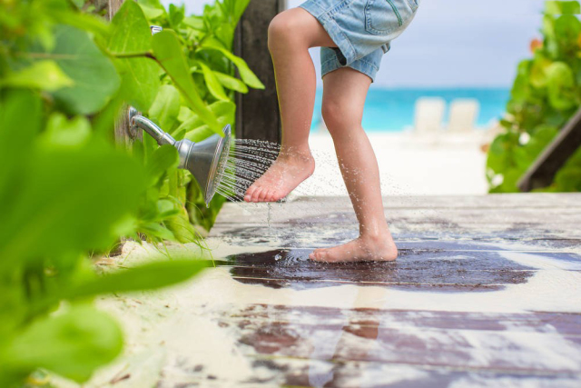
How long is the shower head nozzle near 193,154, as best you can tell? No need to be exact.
around 20 cm
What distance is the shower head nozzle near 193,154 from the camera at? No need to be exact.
around 154 cm
